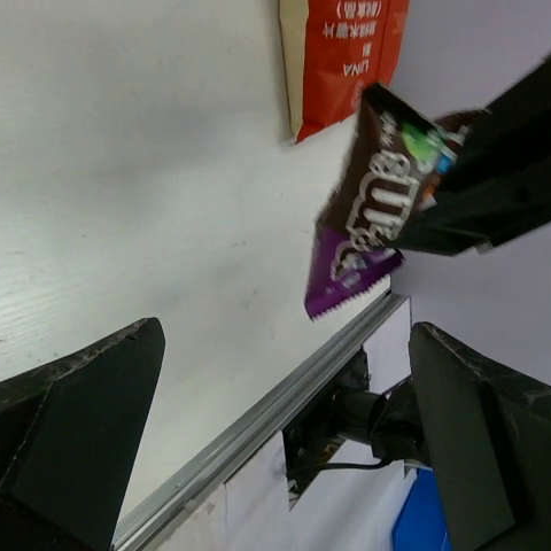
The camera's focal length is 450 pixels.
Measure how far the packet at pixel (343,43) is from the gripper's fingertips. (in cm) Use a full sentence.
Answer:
The packet at pixel (343,43) lies roughly 34 centimeters from the fingertips.
